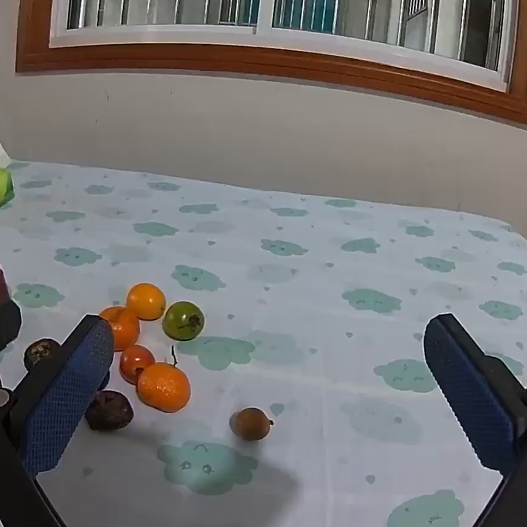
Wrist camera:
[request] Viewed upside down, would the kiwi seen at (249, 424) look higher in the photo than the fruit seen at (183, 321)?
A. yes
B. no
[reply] A. yes
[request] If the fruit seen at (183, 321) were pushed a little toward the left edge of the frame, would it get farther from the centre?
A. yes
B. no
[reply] A. yes
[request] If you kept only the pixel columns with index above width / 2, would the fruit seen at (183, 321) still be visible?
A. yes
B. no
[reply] B. no
